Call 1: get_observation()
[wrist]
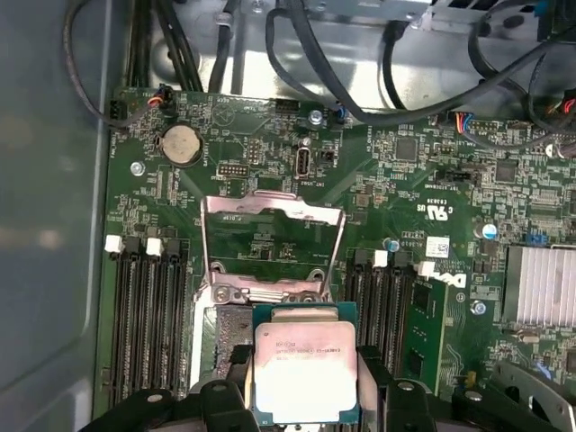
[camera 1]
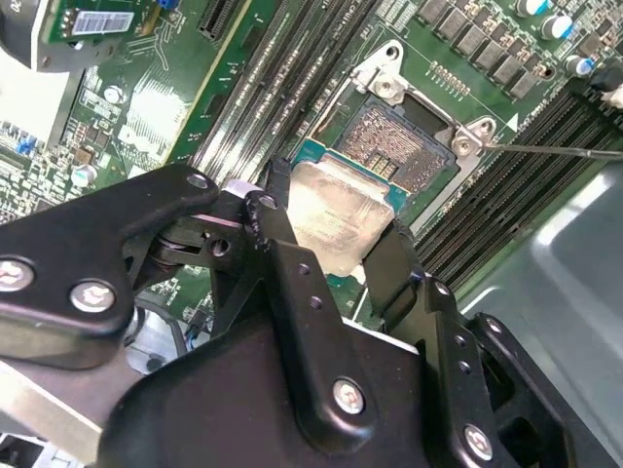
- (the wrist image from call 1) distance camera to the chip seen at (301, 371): 148mm
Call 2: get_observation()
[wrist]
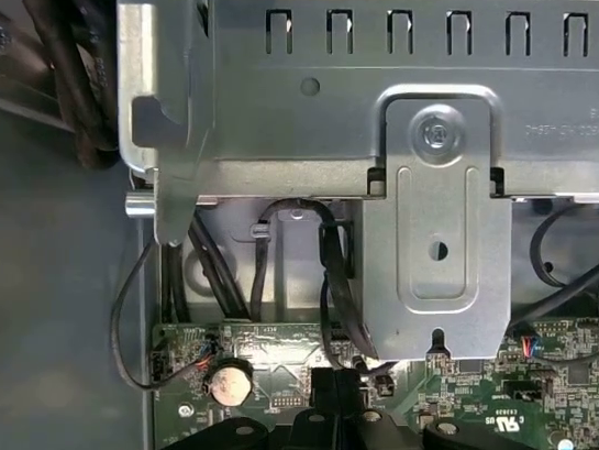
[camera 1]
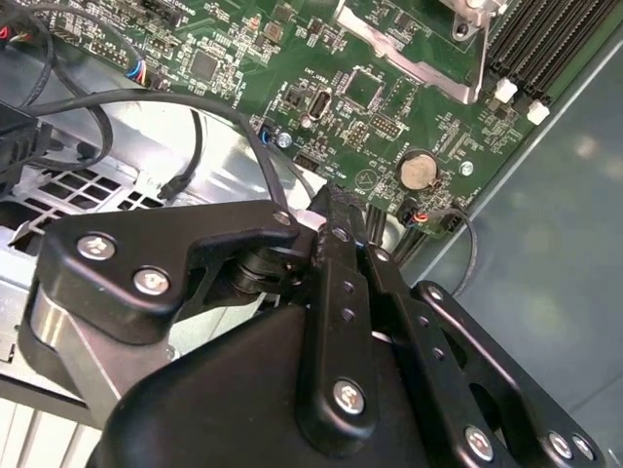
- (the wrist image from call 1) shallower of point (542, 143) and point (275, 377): point (275, 377)
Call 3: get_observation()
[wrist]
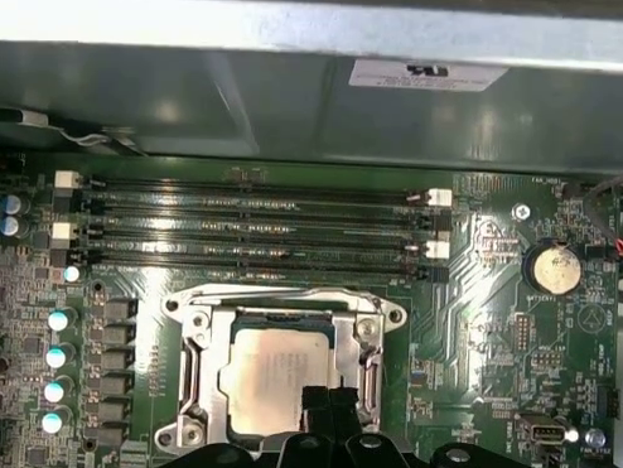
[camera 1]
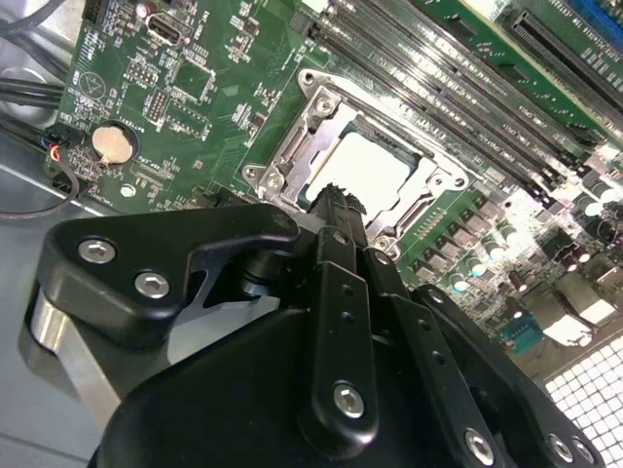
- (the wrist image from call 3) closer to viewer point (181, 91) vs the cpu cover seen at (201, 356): point (181, 91)
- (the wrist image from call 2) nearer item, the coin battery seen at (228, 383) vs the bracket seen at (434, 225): the bracket
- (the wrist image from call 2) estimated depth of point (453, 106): 136mm
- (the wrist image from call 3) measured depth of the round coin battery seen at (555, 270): 211mm
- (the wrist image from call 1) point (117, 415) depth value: 95mm
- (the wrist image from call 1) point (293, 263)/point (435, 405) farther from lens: point (293, 263)
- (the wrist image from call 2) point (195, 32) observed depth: 107mm
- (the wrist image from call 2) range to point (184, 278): 237mm
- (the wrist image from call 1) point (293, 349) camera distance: 149mm
